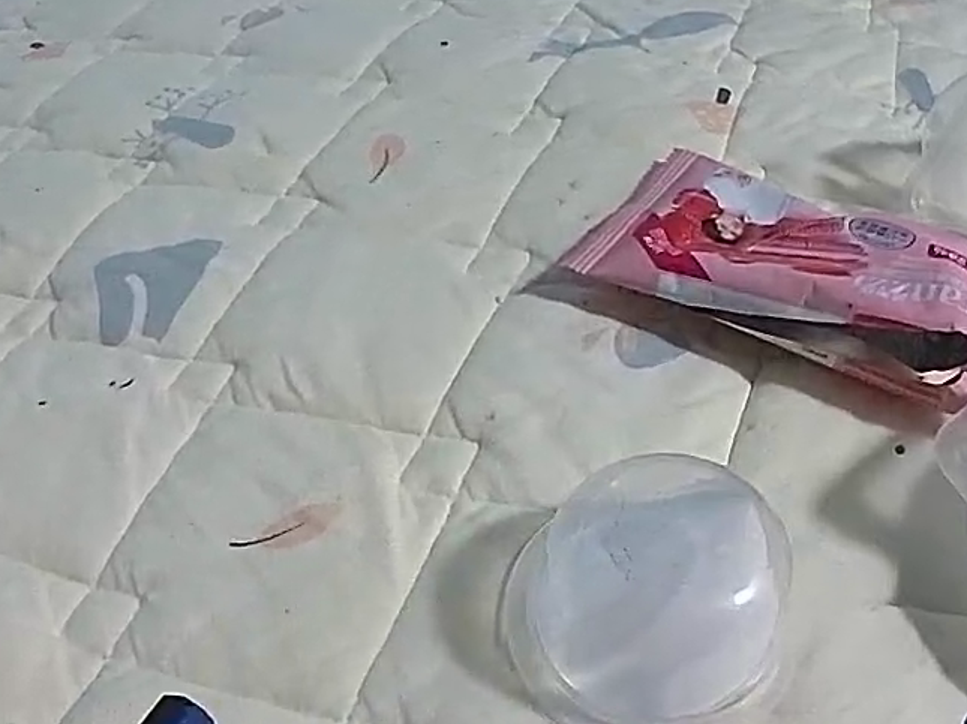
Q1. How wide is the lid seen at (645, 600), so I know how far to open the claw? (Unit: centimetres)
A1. 6.8

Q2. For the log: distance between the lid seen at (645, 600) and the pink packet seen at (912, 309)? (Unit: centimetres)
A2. 10.6

